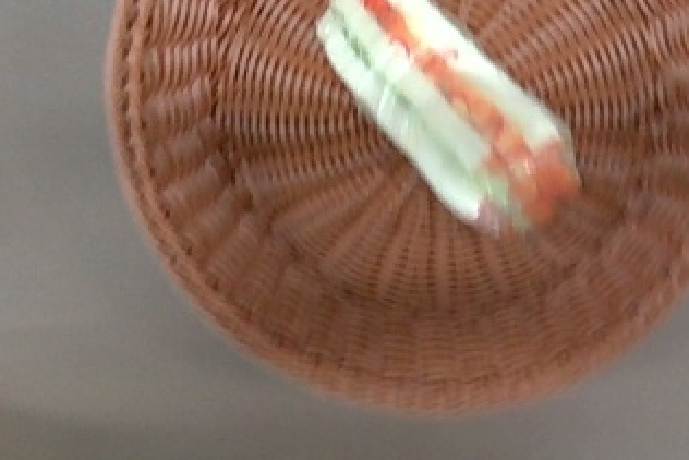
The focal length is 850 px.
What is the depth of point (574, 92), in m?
0.423
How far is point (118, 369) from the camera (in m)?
0.484
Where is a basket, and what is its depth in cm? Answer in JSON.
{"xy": [203, 225], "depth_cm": 41.8}
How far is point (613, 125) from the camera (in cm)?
42.8
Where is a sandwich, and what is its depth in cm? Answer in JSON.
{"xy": [445, 120], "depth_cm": 33.2}
